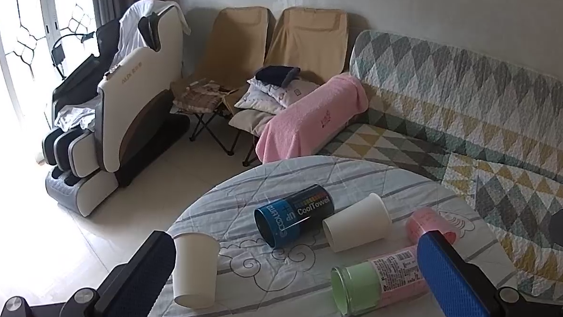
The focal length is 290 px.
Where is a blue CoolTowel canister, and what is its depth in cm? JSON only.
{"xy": [294, 214], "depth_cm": 40.8}
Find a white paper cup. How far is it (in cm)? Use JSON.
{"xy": [358, 222], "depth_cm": 39.4}
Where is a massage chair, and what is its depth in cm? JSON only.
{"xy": [120, 111], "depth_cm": 143.8}
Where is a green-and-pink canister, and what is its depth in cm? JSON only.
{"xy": [379, 280], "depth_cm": 30.3}
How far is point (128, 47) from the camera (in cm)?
177.6
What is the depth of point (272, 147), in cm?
111.3
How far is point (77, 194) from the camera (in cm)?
129.8
